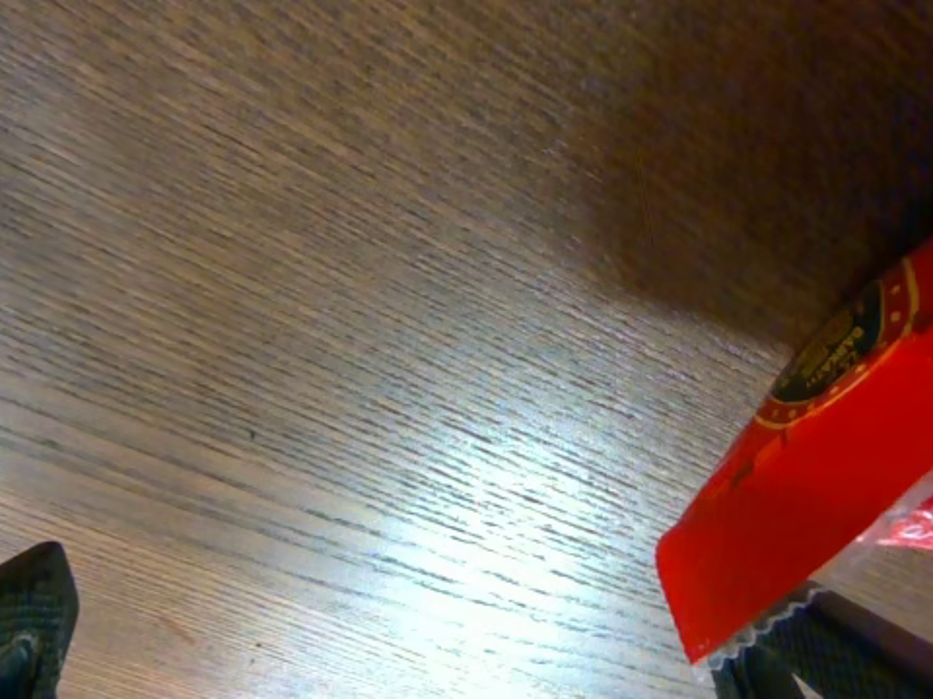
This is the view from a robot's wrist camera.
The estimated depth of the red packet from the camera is 73 millimeters.
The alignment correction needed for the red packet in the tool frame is 57 millimeters right and 29 millimeters up.
